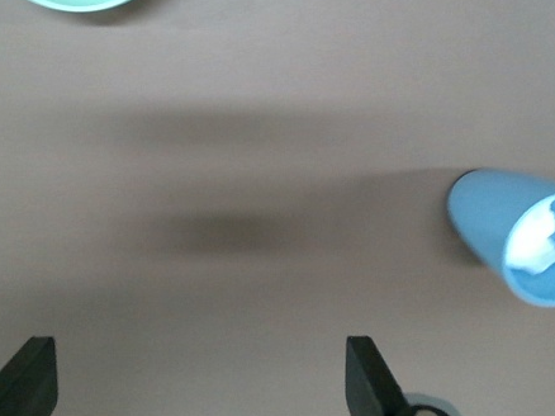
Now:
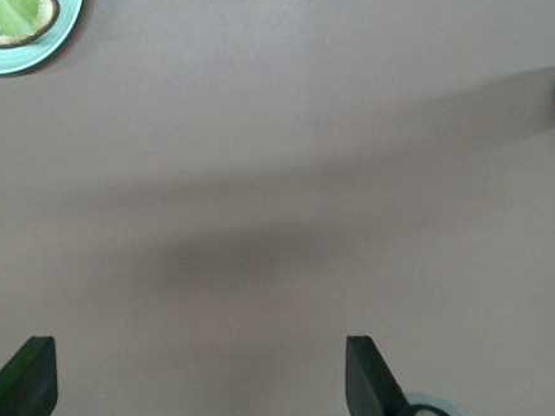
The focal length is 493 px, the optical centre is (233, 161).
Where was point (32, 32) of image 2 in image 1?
out of view
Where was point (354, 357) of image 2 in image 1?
on the gripper
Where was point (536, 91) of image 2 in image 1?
[422, 195]
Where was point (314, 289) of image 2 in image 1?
[109, 410]
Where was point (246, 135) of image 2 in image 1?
[21, 209]
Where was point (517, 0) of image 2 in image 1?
[411, 72]
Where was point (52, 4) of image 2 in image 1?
out of view
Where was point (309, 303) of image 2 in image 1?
out of view
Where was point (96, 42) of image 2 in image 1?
out of view
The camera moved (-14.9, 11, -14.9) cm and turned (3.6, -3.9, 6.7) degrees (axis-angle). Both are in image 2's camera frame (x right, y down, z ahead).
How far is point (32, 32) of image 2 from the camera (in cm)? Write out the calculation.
Match in image 1: out of view, so can't triangulate
Depth ≈ 49.5 cm
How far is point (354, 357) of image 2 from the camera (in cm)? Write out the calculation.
Match in image 1: it moves with the camera, so can't triangulate
Depth ≈ 13.8 cm
